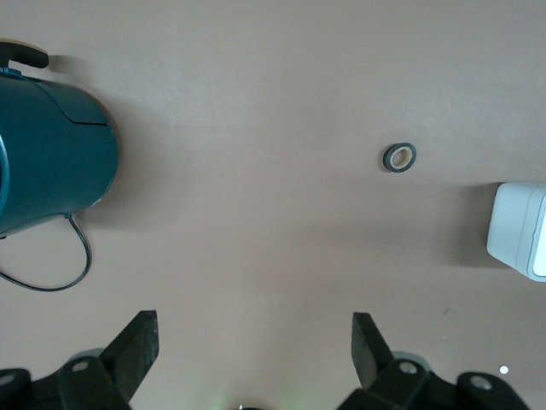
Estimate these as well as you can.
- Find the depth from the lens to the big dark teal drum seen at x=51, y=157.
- 42.2 cm
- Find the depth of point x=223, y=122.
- 59.1 cm
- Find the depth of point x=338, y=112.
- 58.5 cm
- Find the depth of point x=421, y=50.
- 56.2 cm
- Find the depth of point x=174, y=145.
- 60.0 cm
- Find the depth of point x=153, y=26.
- 55.9 cm
